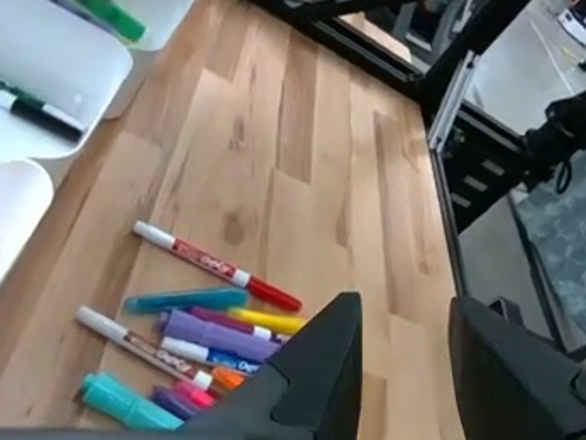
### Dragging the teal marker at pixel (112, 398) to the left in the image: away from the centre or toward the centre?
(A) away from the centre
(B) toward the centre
A

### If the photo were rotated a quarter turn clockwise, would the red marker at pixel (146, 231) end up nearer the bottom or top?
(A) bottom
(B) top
B

